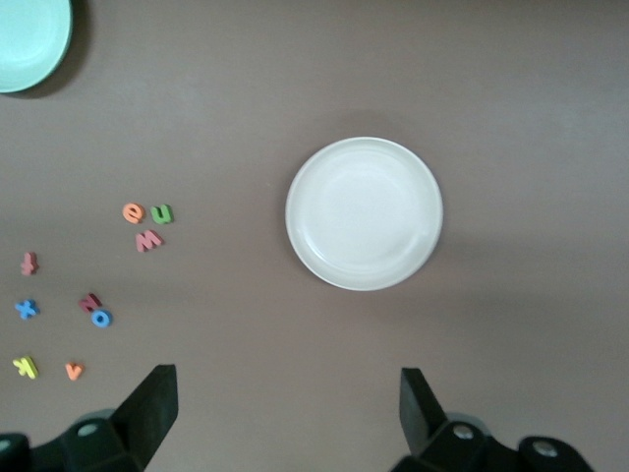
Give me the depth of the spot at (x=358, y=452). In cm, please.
58.7 cm

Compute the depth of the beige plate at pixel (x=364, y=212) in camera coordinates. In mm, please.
508 mm

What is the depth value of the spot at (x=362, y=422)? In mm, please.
576 mm

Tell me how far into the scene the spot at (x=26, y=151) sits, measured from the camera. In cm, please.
51.3 cm

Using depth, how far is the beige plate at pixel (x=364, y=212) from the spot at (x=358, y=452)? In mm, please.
376 mm

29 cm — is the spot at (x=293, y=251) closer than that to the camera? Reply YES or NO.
NO

